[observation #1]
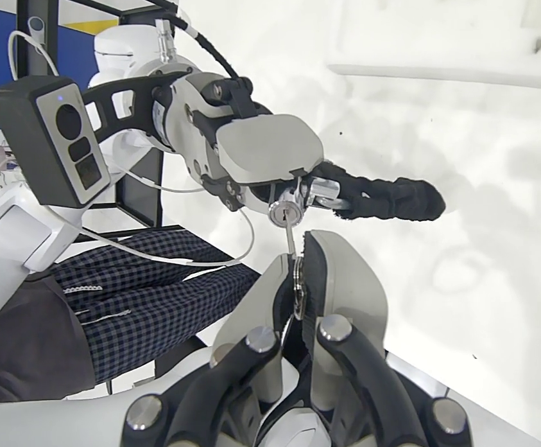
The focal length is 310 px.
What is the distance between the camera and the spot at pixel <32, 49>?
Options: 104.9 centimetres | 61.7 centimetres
104.9 centimetres
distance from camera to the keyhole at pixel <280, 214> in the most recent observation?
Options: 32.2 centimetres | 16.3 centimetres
16.3 centimetres
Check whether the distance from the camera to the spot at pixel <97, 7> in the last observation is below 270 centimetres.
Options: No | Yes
Yes
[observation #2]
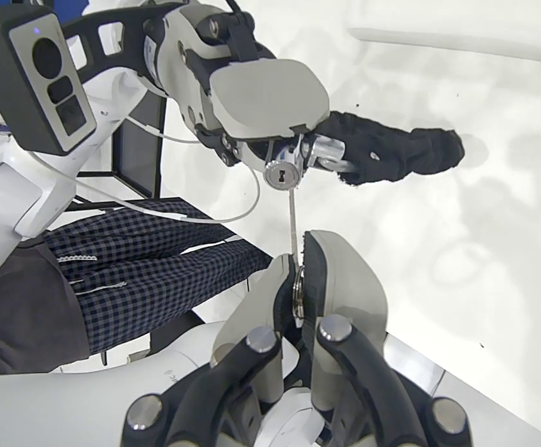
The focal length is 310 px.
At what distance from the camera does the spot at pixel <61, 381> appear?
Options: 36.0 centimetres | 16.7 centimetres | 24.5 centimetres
36.0 centimetres
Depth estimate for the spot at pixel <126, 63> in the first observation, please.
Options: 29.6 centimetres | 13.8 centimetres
29.6 centimetres
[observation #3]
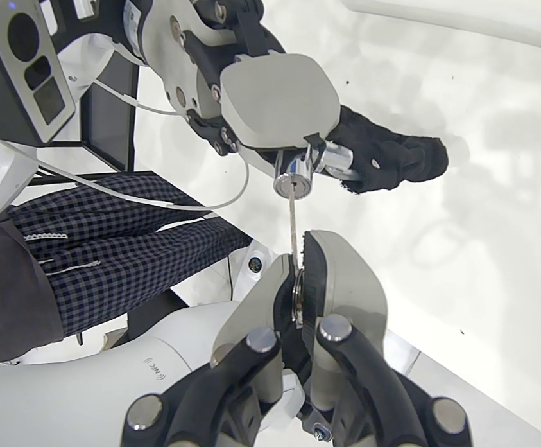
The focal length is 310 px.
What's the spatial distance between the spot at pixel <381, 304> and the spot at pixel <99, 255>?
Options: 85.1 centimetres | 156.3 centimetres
85.1 centimetres
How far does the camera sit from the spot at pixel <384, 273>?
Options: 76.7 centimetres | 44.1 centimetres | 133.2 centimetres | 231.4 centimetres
44.1 centimetres
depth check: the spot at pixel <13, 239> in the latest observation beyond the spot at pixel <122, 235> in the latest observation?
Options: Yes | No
No
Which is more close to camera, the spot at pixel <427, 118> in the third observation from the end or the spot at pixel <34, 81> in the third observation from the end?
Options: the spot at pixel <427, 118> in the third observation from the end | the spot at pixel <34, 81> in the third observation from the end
the spot at pixel <34, 81> in the third observation from the end
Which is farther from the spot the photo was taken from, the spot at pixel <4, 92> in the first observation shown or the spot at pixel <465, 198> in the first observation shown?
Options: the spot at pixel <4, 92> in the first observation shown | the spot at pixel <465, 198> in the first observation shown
the spot at pixel <465, 198> in the first observation shown
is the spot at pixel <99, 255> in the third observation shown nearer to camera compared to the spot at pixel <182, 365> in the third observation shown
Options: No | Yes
No
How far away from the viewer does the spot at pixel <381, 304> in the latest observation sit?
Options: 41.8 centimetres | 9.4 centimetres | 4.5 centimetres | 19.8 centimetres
9.4 centimetres
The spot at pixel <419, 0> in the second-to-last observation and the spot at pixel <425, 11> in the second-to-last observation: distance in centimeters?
1.6 centimetres
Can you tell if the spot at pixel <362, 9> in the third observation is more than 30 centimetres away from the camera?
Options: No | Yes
Yes
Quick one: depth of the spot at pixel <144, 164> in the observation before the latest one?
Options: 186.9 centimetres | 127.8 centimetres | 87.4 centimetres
127.8 centimetres
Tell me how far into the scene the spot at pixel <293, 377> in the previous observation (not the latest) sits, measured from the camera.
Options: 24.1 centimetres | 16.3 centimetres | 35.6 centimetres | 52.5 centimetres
52.5 centimetres
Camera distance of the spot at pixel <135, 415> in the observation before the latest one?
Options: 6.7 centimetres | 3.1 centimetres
6.7 centimetres
